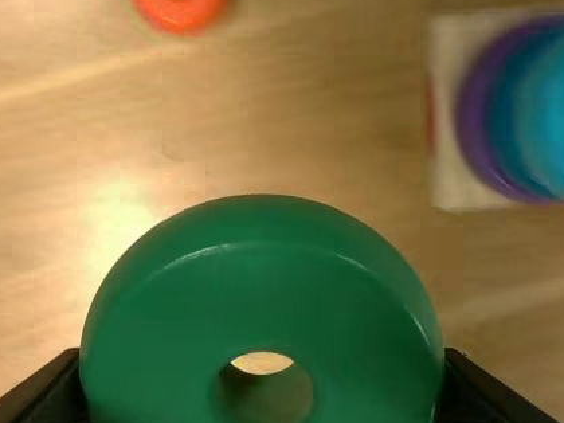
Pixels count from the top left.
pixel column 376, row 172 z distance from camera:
25.6cm
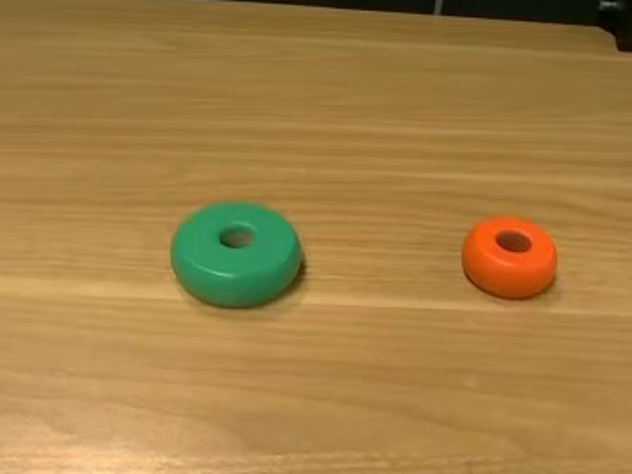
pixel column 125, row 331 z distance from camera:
28.8cm
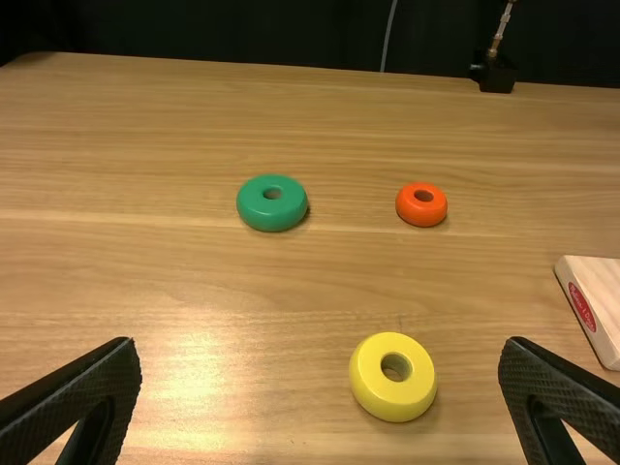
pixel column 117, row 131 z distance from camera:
40.3cm
